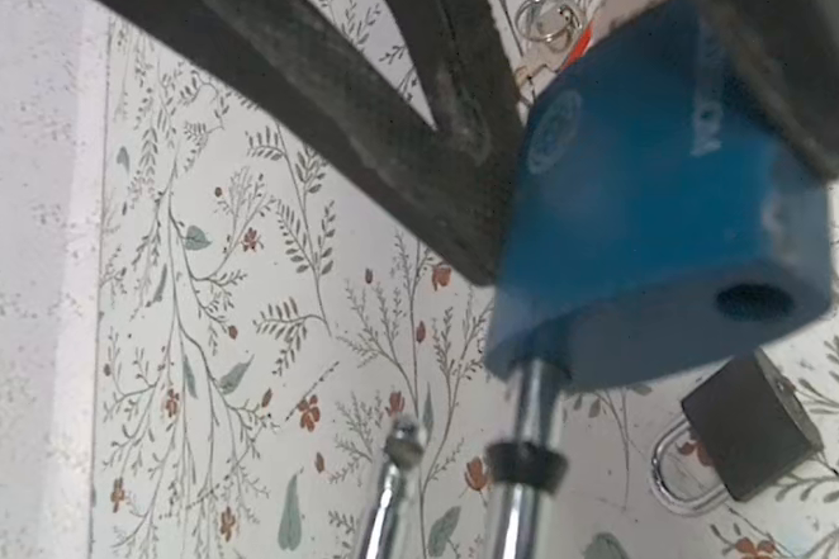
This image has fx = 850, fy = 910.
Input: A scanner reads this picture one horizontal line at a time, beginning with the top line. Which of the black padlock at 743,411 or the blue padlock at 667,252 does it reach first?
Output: the blue padlock
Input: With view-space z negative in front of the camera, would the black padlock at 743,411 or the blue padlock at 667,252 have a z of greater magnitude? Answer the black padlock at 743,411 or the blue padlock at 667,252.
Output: the black padlock
